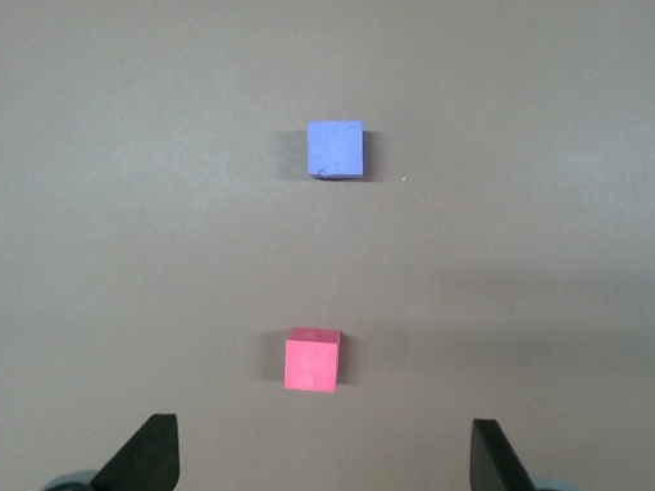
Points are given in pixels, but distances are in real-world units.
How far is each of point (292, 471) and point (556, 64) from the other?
612mm

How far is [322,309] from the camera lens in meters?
0.630

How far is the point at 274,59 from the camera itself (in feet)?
2.003

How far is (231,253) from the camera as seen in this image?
2.076ft

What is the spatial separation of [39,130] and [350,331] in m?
0.462

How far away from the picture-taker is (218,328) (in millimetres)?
641

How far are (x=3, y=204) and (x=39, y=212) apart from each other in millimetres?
46

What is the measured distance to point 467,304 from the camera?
0.616 meters

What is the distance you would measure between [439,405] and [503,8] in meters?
0.497

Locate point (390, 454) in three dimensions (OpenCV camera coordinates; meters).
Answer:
(0.082, 0.274, 0.638)

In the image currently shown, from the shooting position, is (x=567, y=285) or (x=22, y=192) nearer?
(x=567, y=285)

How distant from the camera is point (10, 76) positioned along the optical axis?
635 millimetres

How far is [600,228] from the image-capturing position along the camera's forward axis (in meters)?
0.597

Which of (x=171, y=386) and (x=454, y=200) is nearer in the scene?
(x=454, y=200)

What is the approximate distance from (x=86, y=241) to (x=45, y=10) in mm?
282

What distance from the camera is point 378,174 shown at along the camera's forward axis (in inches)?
24.10

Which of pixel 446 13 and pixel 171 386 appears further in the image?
pixel 171 386

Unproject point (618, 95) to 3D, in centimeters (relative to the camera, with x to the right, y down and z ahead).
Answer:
(35.3, -18.2, 58.4)

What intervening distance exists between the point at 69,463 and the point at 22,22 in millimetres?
564

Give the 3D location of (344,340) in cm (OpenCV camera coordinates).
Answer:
(2.2, 12.1, 63.1)

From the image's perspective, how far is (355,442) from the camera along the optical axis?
0.640 metres
